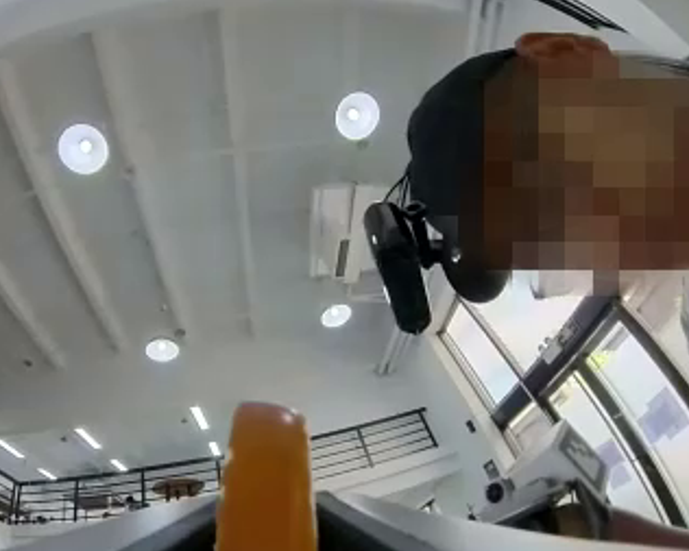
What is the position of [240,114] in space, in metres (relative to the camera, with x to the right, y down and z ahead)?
(-1.281, -2.198, 4.111)

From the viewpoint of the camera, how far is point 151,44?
10.679 feet

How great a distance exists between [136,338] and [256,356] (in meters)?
2.630

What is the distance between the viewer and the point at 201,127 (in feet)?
13.509

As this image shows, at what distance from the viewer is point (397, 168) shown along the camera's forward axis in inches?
217.51

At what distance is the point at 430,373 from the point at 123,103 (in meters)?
6.310

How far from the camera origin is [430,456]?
196.90 inches

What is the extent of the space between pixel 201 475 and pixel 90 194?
5.163 meters

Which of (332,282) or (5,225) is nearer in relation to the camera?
(5,225)

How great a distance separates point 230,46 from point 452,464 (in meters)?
6.888

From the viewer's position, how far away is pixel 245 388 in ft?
19.942

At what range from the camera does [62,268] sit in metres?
4.328

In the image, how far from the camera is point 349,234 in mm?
4382

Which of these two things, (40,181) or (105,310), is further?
(105,310)

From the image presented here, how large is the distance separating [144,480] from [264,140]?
5.855m

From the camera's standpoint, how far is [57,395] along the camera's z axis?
490.6 cm

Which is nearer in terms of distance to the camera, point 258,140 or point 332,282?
point 258,140

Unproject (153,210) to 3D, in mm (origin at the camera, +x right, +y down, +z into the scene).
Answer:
(-2824, -1094, 4447)

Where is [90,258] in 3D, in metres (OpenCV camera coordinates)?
(-4.211, -0.453, 4.511)

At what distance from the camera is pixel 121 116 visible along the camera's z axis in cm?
349.4

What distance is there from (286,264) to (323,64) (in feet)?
10.711
